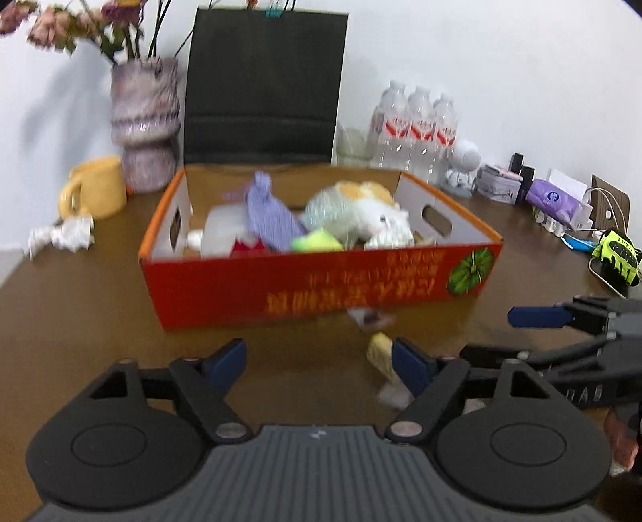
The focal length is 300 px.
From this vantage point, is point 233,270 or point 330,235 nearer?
point 233,270

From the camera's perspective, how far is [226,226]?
0.277 metres

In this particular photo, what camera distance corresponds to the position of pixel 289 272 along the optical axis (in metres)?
0.211

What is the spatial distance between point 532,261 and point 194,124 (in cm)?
59.9

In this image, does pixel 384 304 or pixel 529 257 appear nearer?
pixel 384 304

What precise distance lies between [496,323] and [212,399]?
293mm

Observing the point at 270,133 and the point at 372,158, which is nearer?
the point at 270,133

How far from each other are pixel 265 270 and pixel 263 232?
0.222ft

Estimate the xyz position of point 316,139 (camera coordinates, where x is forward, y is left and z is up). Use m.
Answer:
(0.477, 0.005, 0.220)

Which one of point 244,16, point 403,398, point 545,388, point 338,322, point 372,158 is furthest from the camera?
point 372,158

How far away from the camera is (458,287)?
0.934ft

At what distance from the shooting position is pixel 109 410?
2.18 inches

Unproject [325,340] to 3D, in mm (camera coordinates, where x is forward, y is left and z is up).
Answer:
(235, -5, -56)

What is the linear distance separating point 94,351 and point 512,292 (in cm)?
45.0

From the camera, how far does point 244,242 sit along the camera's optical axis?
249 mm

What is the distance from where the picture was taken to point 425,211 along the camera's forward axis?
1.304 ft

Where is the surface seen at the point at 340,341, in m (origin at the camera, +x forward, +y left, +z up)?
(0.235, -0.016, -0.057)

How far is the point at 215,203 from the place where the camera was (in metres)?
0.391

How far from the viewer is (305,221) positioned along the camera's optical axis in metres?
0.323

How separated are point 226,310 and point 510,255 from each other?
429mm

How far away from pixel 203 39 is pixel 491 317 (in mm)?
555

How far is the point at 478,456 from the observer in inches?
1.80

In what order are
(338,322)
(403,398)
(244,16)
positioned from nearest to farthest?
(403,398) < (338,322) < (244,16)
